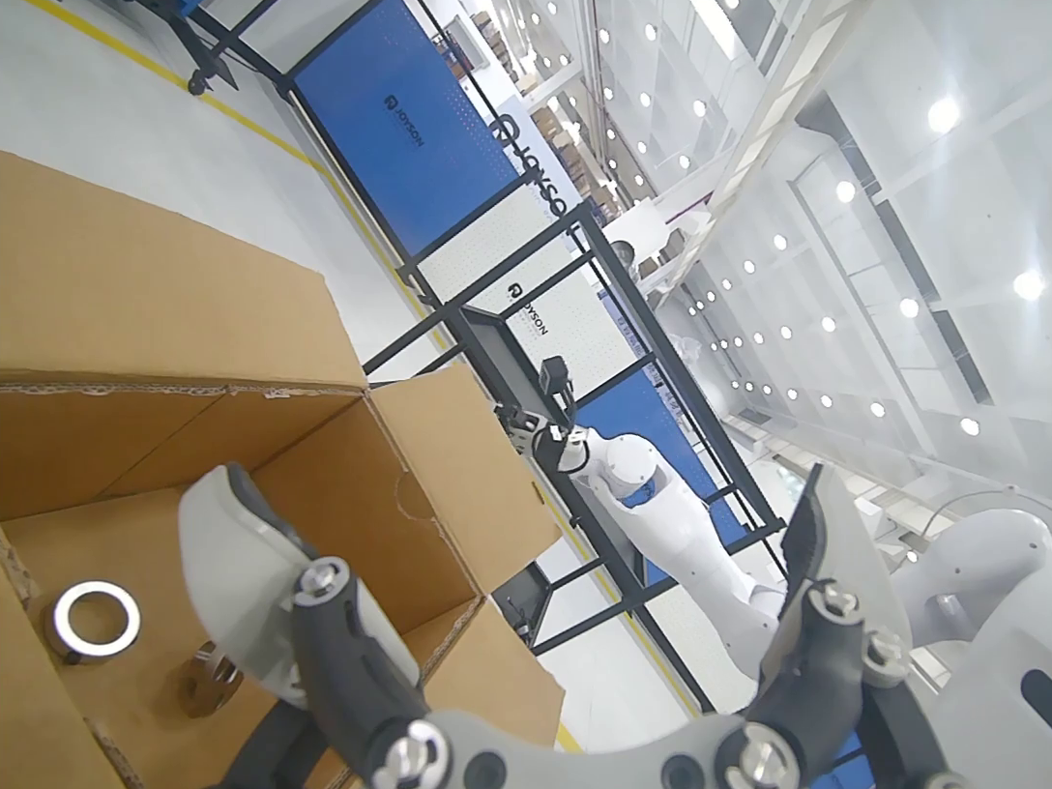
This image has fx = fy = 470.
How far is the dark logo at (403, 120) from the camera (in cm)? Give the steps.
Physical size ≈ 38.9 cm
Opposite edges: (386, 95), (420, 146)
Apparent size = √((420 - 386)² + (146 - 95)²) = 61 px
Depth = focal length × physical size / apparent size = 470 × 38.9 / 61 = 299.7 cm
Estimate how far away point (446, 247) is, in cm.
300.8
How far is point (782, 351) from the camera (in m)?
5.983
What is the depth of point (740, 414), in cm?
631.0
